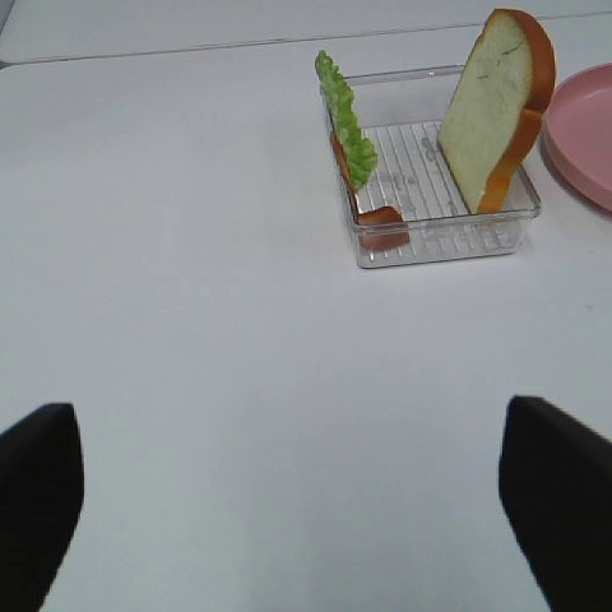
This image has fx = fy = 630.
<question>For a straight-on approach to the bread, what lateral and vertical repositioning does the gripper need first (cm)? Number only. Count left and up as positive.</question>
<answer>[-15.4, 1.3]</answer>
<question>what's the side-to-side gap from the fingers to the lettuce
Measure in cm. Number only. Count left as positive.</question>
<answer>-6.2</answer>
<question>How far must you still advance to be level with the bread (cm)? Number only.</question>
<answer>37.1</answer>
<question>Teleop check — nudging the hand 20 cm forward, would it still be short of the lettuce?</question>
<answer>Yep.</answer>
